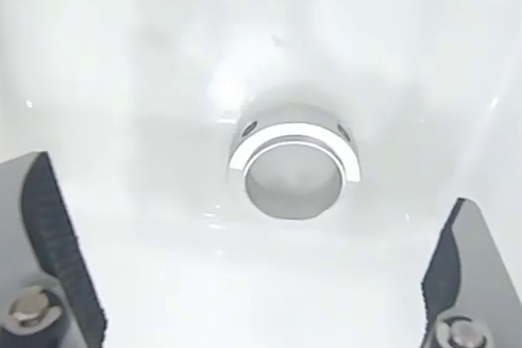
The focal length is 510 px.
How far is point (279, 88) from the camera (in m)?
0.180
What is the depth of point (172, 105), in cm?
18.7
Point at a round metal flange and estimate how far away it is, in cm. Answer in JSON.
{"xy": [292, 163], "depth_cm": 19.1}
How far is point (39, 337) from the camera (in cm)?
8.2
